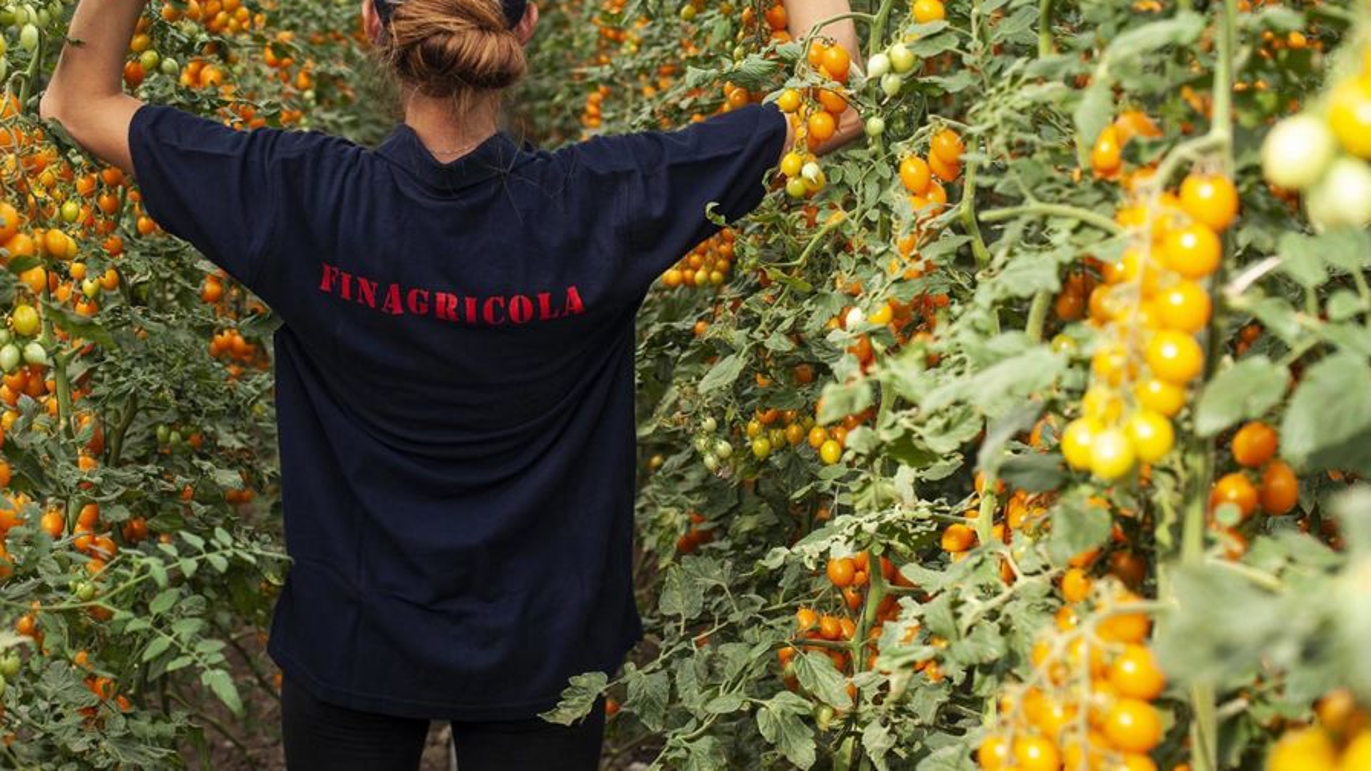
The green leaf at column 1001, row 377 and the woman: which one is nearer to the camera? It looks like the green leaf is nearer.
Next, the distance between the green leaf at column 1001, row 377 and the woman at column 446, row 335. They're about 86 cm apart.
